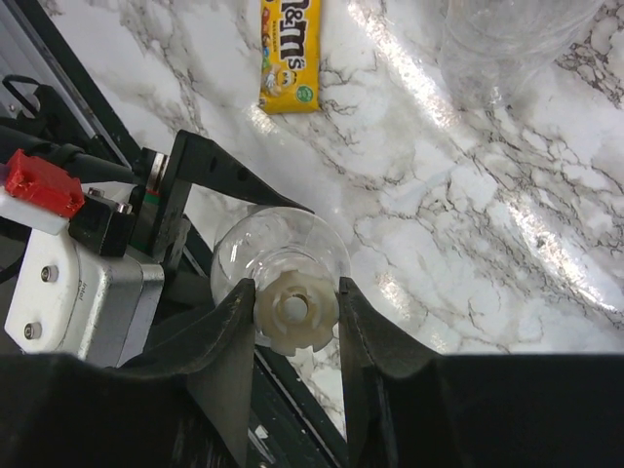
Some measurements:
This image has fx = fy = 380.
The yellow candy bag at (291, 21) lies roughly 27.7 centimetres from the fingertips.
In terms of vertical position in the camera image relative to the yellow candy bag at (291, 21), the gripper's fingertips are further down.
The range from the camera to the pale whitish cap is 13.1 centimetres.
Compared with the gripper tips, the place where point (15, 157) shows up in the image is higher.
